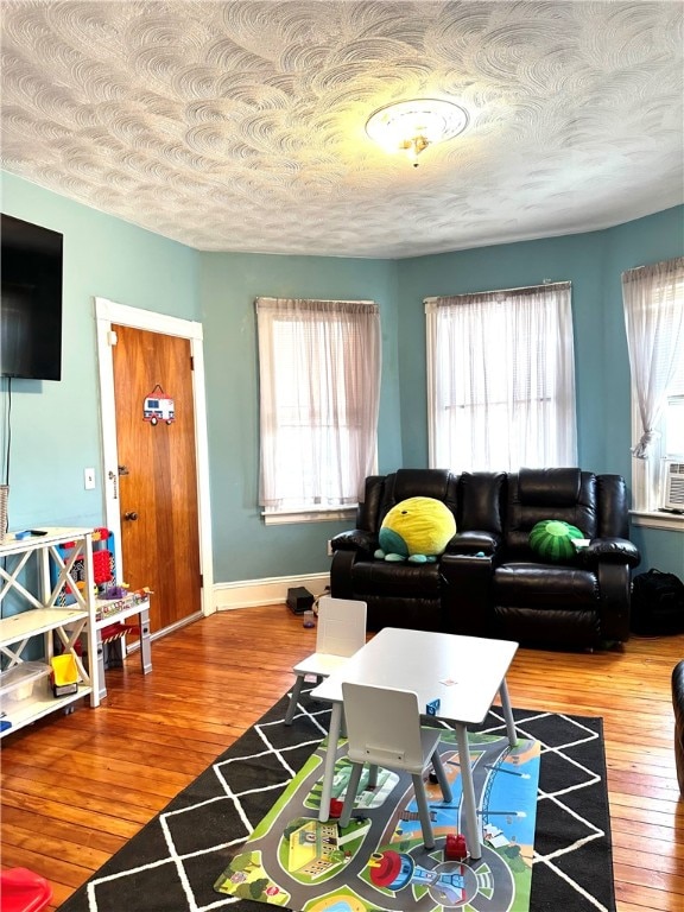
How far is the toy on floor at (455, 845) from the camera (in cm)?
184.4
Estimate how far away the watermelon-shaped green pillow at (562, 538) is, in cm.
384.1
